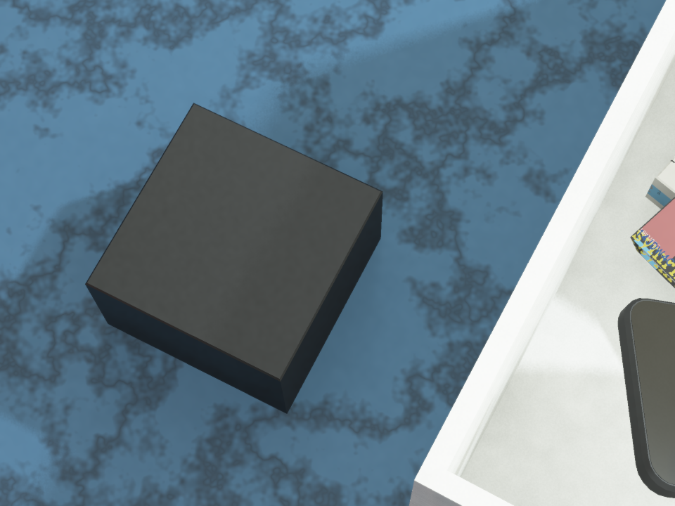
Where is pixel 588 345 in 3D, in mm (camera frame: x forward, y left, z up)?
(698, -123, -45)

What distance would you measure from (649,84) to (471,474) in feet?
0.756

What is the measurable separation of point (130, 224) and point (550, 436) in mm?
223

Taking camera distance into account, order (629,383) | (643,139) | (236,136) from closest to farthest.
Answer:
1. (629,383)
2. (236,136)
3. (643,139)

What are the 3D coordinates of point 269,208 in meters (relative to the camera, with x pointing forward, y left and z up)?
(0.658, 0.031, 0.021)

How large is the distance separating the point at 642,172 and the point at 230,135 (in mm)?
214

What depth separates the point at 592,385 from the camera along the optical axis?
691mm

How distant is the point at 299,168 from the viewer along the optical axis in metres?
0.664

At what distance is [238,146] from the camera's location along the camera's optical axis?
66.8 centimetres

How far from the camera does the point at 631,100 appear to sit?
1.650ft

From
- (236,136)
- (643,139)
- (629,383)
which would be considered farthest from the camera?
(643,139)

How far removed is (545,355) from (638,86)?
0.221 meters

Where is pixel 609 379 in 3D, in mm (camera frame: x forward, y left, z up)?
(692, -131, -61)

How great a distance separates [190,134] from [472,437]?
0.211 meters

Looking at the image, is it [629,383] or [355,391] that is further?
[355,391]

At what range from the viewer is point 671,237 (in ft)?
2.238

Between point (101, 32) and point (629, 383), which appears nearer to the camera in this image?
point (629, 383)

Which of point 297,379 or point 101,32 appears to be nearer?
point 297,379

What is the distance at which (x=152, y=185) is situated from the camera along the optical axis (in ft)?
2.173

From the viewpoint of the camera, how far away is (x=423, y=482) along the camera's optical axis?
459 mm

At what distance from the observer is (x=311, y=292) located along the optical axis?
64.4 centimetres

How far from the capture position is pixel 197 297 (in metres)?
0.644

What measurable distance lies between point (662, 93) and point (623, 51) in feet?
0.105
